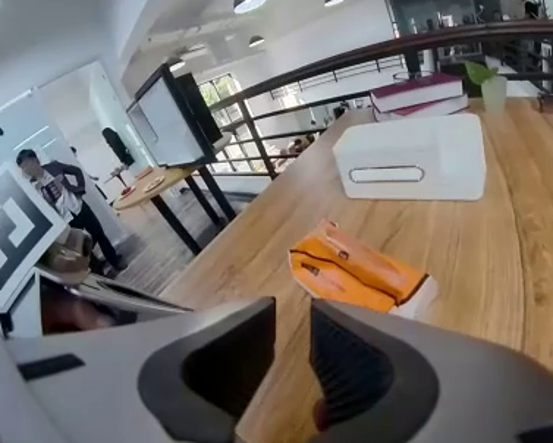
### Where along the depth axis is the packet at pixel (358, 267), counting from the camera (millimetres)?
Around 209 mm

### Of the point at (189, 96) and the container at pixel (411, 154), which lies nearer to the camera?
The container at pixel (411, 154)

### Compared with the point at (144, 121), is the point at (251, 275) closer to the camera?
Yes

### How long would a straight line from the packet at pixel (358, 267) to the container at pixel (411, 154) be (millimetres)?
Around 205 mm

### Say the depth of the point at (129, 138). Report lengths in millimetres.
Around 3042 mm

